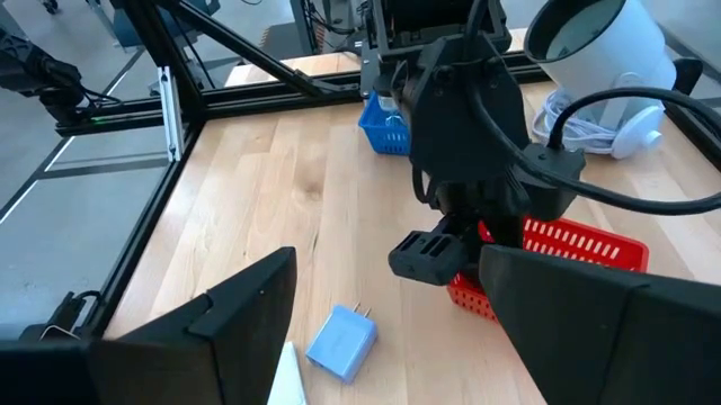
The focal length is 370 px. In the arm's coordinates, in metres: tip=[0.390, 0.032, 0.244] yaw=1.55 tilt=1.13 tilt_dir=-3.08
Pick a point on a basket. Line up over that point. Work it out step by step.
Basket: at (389, 138)
Spot straight below the gripper: below the picture
Offset right in the picture ≈ -0.004 m
Offset up in the picture ≈ 0.344 m
Picture right, in the arm's axes = (cos(yaw), sin(yaw)) = (cos(1.55), sin(1.55)) = (0.021, 1.000)
Picture up, in the arm's axes = (-sin(yaw), cos(yaw)) = (-1.000, 0.021)
Move = offset right × picture right + offset up × picture up = -0.004 × (0.021, 1.000) + 0.344 × (-1.000, 0.021) = (-0.344, 0.003) m
New position = tip + move = (0.390, 0.032) + (-0.344, 0.003) = (0.046, 0.035) m
Length of the move = √((-0.344)² + 0.003²) = 0.344 m
Lined up already (within 0.02 m)? 0.344 ≥ 0.02, so no
